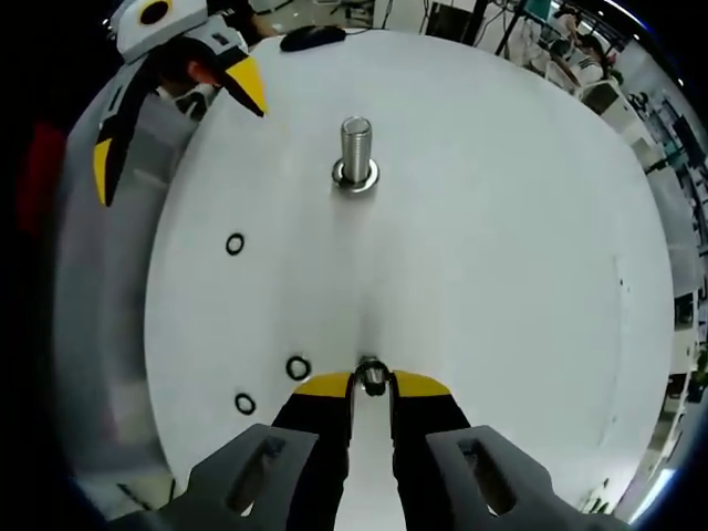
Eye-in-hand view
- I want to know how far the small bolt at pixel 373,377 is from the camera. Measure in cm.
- 12.2 cm
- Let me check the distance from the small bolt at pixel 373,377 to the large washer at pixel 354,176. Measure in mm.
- 134 mm
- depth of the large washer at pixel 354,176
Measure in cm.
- 16.0 cm
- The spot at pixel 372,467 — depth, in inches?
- 5.4 in
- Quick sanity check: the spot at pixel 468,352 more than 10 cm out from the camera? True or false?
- True
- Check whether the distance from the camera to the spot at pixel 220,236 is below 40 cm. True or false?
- True
